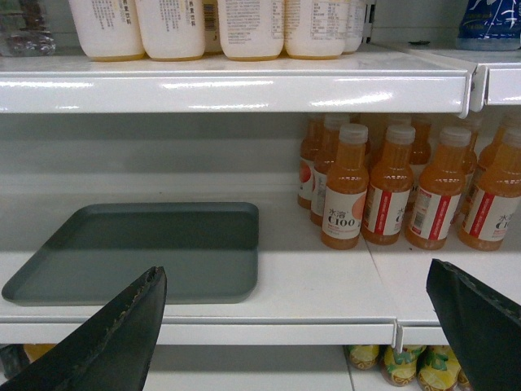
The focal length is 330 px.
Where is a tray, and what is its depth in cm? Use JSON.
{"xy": [67, 273], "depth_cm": 47.7}
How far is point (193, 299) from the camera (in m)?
0.428
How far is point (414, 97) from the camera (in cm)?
26.0
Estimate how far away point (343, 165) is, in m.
0.477
